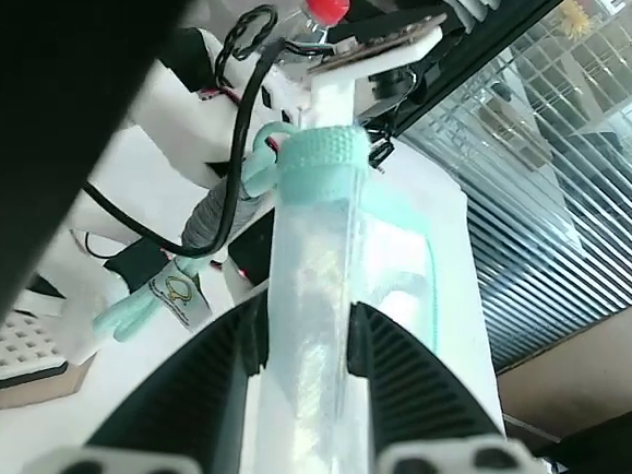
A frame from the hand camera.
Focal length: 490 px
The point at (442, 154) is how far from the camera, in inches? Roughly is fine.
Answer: 35 inches
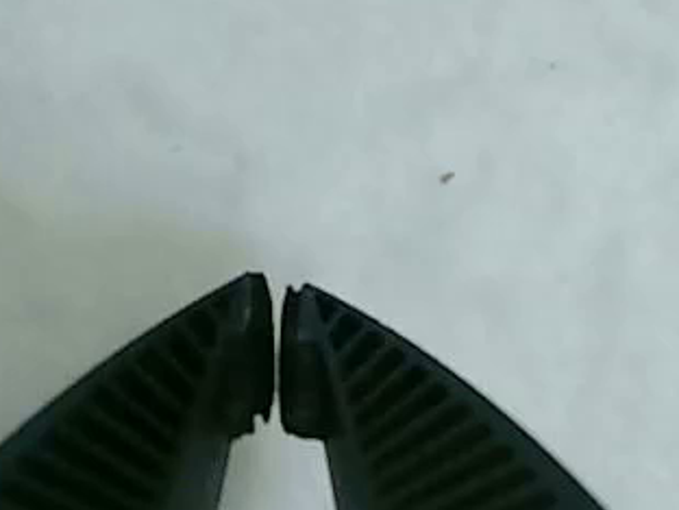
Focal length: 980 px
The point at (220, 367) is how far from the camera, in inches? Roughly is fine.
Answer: 5 inches
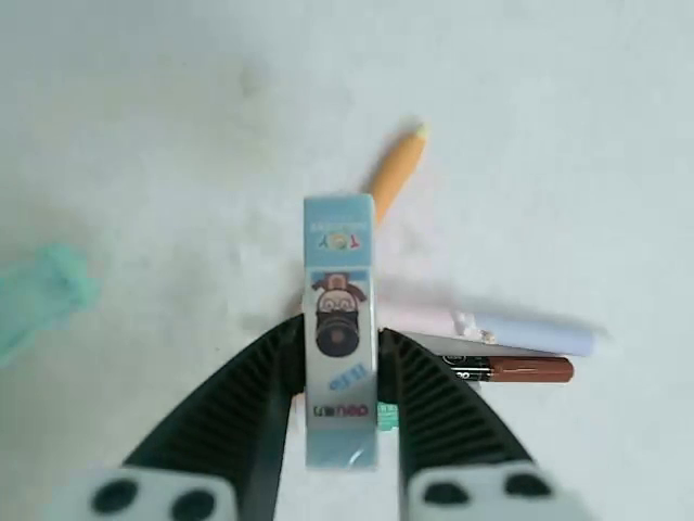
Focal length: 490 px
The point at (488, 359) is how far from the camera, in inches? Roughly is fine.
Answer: 8 inches
